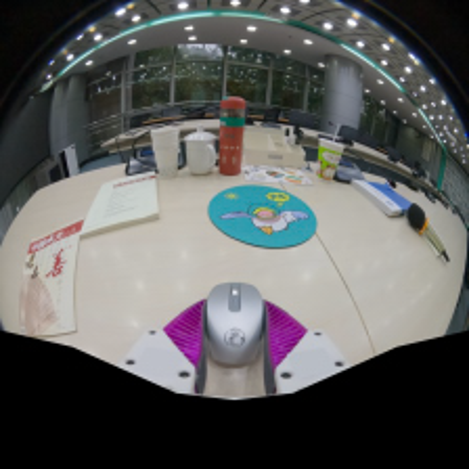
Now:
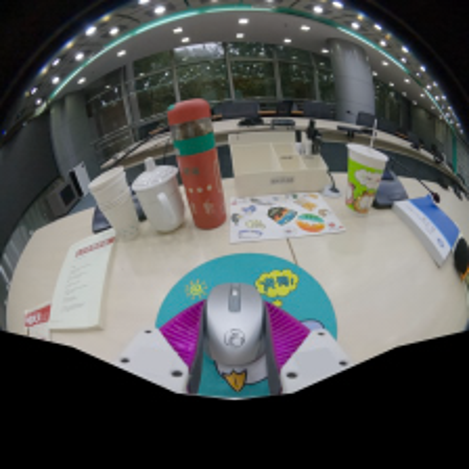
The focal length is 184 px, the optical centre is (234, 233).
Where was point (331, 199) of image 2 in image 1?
[307, 173]
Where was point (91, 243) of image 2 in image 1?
[130, 179]
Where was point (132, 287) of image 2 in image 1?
[182, 197]
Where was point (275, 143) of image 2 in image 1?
[271, 134]
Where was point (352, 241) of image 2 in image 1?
[320, 190]
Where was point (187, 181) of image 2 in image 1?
[224, 142]
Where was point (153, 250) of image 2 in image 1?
[192, 182]
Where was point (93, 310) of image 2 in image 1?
[148, 208]
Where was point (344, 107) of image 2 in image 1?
[328, 119]
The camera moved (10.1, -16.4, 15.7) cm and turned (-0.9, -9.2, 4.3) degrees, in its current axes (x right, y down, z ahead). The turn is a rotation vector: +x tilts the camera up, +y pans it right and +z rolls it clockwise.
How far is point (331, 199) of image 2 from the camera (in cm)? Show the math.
In image 1: (307, 173)
Lens distortion: too large to triangulate
Depth by eye ≈ 37.0 cm
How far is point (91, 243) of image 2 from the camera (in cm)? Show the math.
In image 1: (130, 179)
Lens distortion: too large to triangulate
Depth by eye ≈ 32.9 cm
